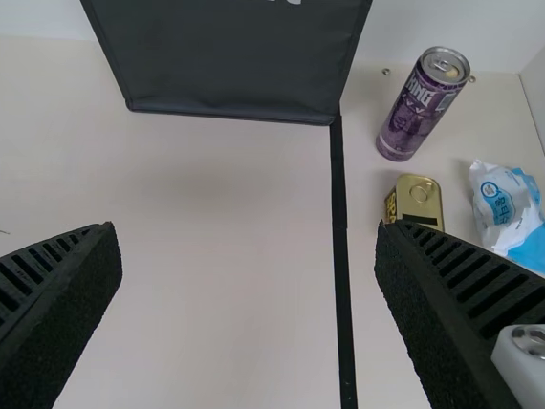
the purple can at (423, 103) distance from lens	16.4 inches
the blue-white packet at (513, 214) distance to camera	17.0 inches
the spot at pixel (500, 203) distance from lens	17.9 inches
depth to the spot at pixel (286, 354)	15.8 inches
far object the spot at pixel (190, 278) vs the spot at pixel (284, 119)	the spot at pixel (284, 119)
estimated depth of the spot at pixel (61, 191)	18.4 inches
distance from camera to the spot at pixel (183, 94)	19.8 inches
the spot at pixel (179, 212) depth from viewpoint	18.3 inches
